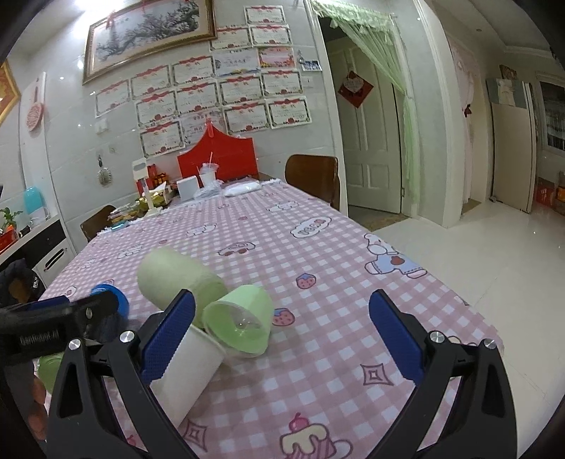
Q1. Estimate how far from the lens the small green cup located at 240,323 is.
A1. 0.214 m

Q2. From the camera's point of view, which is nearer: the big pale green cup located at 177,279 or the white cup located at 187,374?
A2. the white cup

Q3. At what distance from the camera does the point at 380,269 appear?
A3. 0.264 m

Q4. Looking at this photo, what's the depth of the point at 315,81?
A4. 1.223 m

